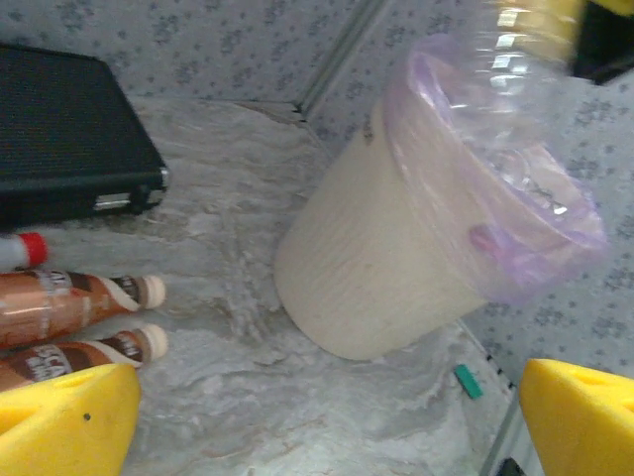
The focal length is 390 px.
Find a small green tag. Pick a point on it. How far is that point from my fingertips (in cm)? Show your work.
Where the fingertips would meet: pixel (327, 384), depth ≈ 9.3 cm
Small green tag: pixel (468, 381), depth ≈ 59.7 cm
Forward = object depth - fingertip depth = 59.7 - 9.3 = 50.4 cm
Right of the fingertips ≈ 22.5 cm
Down from the fingertips ≈ 18.5 cm
Straight-line distance = sqrt(forward^2 + right^2 + down^2) = sqrt(50.4^2 + 22.5^2 + 18.5^2) = 58.2 cm
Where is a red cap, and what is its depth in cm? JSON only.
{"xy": [30, 247], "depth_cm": 33.7}
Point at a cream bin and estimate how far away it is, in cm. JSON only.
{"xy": [395, 278], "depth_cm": 37.2}
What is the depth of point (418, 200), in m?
0.318
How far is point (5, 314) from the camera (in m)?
0.274
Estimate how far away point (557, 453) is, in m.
0.080
